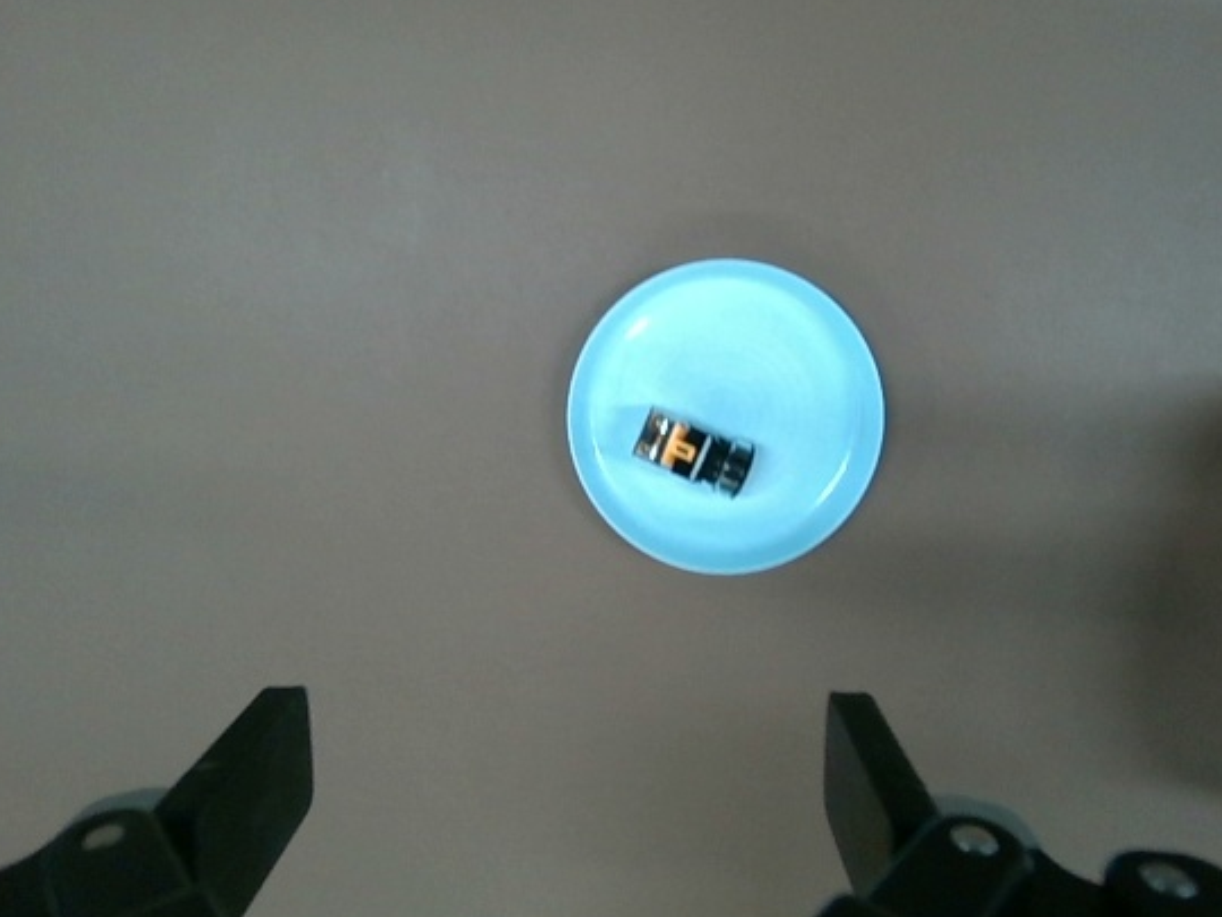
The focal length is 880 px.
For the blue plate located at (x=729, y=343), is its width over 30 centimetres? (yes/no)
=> No.
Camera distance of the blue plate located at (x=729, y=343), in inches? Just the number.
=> 20.9
